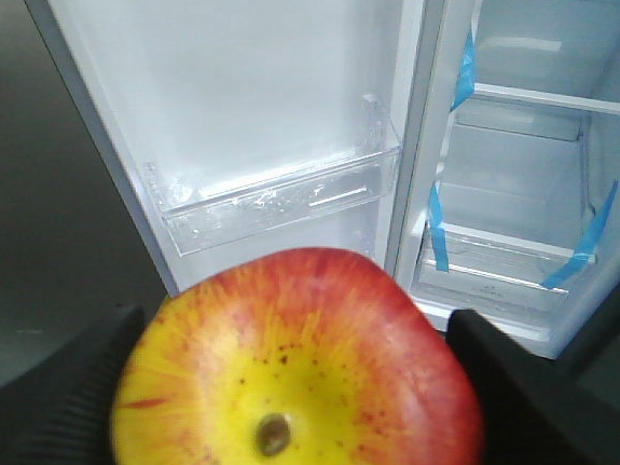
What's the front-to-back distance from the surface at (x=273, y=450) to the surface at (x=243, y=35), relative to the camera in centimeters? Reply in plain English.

It's 41.4 centimetres farther away.

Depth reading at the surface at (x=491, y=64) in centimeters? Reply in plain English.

About 118.1 centimetres from the camera.

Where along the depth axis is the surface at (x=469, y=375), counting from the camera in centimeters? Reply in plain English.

About 10.0 centimetres.

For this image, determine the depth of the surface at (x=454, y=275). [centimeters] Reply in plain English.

About 113.0 centimetres.

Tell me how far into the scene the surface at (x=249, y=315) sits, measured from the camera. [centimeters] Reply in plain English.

About 9.5 centimetres from the camera.

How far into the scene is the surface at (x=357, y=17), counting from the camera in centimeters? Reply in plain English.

Roughly 53.0 centimetres from the viewpoint.

